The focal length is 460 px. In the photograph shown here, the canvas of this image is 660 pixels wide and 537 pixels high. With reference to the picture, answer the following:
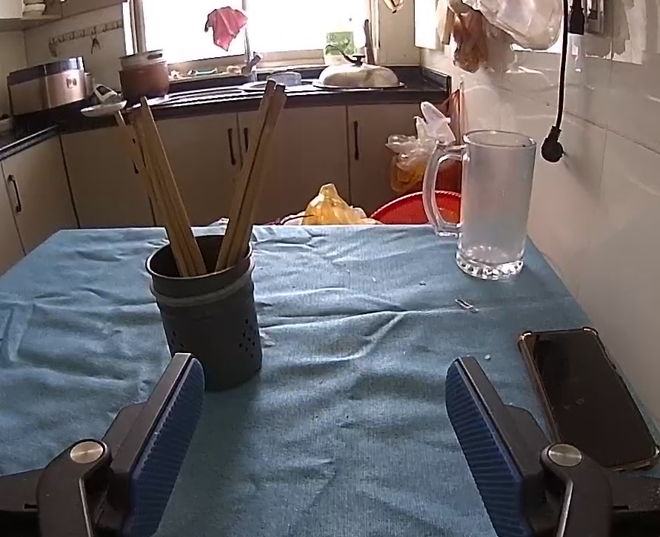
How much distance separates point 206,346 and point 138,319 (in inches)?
5.88

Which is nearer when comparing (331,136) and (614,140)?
(614,140)

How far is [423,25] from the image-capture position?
1.513m

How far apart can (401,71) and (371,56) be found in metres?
0.170

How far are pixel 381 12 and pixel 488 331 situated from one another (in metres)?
1.694

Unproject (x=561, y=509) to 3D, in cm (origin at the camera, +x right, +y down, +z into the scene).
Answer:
(4.0, 4.2, 6.3)

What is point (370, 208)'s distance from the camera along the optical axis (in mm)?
1594

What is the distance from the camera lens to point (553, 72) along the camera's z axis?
0.640 metres

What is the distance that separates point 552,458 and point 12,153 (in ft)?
5.339

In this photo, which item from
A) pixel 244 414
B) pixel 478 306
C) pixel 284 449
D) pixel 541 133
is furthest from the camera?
pixel 541 133

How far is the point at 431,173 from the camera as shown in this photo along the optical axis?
0.497 meters

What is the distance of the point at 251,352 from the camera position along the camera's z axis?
0.351 meters

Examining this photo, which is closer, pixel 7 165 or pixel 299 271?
pixel 299 271

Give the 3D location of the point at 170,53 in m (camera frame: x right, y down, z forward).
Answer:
(-0.773, -1.031, 1.935)

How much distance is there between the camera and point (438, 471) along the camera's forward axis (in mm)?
272

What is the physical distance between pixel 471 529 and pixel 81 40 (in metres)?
2.378

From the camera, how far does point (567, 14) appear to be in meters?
0.527

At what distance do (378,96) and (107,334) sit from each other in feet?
4.060

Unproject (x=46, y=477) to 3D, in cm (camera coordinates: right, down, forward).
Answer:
(-5.0, 3.8, 6.4)

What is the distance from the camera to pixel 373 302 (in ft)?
1.484

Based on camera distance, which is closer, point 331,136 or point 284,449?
point 284,449

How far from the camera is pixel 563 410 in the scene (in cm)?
29.7

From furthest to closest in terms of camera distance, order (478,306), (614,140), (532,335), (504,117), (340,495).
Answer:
(504,117) → (614,140) → (478,306) → (532,335) → (340,495)
